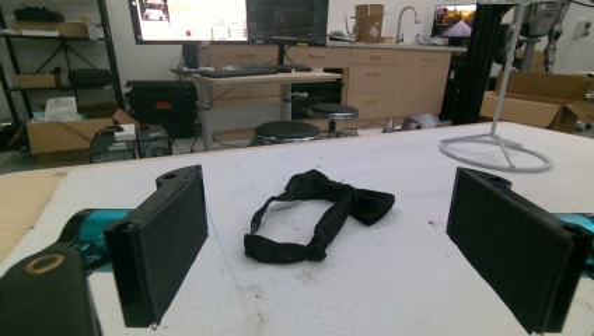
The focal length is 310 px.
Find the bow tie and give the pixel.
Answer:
[318,213]

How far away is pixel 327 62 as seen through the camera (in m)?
2.734

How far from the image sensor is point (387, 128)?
109.76 inches

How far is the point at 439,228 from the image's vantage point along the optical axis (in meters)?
0.249

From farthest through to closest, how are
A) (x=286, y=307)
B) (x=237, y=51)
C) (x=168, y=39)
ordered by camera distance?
(x=237, y=51), (x=168, y=39), (x=286, y=307)

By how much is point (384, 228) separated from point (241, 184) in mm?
153

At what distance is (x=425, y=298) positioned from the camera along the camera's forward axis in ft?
0.586

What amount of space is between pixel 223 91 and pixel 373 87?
150.4cm

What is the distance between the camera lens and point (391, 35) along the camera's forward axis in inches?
128.77

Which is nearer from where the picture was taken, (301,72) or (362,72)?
(301,72)

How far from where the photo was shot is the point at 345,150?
1.444 ft

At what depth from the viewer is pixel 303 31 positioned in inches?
69.74

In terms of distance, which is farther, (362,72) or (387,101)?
(387,101)

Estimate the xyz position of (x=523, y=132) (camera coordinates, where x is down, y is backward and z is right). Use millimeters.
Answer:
(-68, -569, 426)

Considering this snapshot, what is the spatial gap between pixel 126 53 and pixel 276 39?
5.507 feet

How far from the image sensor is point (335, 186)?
0.287 meters

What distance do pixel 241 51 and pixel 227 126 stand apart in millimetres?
829

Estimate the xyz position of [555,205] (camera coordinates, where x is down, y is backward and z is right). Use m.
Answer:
(0.036, -0.294, 0.252)
